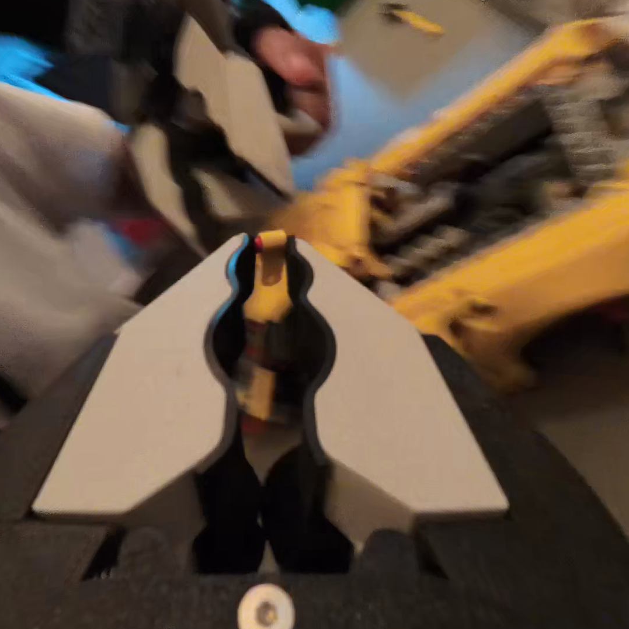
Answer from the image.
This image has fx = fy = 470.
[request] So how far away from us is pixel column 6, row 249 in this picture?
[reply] 32.4 centimeters
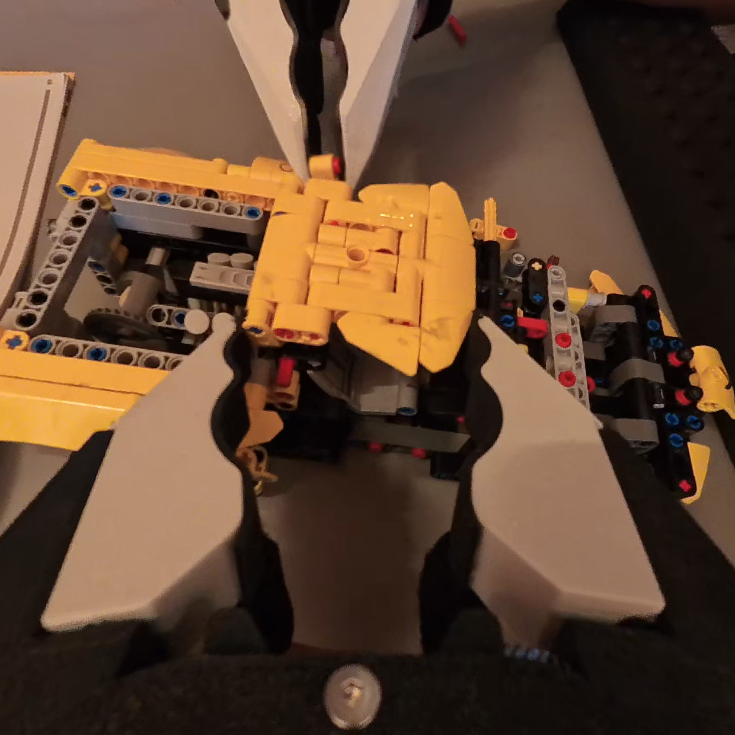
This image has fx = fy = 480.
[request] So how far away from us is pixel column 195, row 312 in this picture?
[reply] 15.5 centimeters
